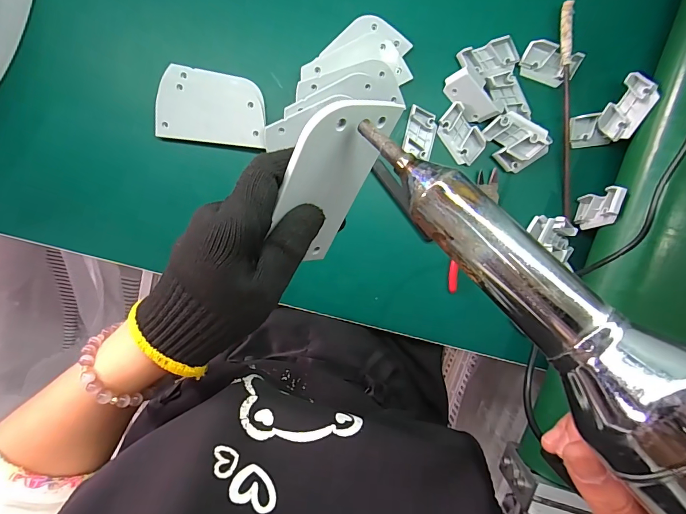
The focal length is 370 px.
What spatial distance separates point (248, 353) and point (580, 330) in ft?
1.092

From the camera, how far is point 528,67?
1.421 feet

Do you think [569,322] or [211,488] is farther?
[211,488]

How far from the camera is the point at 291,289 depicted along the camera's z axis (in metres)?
0.456

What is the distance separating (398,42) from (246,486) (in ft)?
1.438

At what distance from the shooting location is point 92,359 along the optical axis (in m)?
0.229

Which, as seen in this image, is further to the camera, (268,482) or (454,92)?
(454,92)

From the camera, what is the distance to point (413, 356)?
1.633 ft

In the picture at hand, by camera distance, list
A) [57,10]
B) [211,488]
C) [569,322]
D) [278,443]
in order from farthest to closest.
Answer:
[57,10], [278,443], [211,488], [569,322]

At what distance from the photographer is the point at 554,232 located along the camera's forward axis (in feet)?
1.492

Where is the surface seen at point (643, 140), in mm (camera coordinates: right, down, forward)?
(330, -127, 411)

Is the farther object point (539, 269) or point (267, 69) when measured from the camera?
point (267, 69)

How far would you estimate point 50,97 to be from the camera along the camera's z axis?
410 mm

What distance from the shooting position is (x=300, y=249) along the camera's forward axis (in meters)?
0.222

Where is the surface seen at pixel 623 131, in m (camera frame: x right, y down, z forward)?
(0.316, -0.142, 0.421)

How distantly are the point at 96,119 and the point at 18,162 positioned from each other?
104 millimetres

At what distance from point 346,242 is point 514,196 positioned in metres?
0.214

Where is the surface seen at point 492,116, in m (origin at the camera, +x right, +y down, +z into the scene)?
(0.170, -0.159, 0.424)

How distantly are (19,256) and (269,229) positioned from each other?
76.6 cm

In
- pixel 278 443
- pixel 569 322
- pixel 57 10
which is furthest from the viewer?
pixel 57 10

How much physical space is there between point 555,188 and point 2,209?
66.0 centimetres

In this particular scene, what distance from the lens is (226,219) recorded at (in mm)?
196

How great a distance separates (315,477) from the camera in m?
0.213
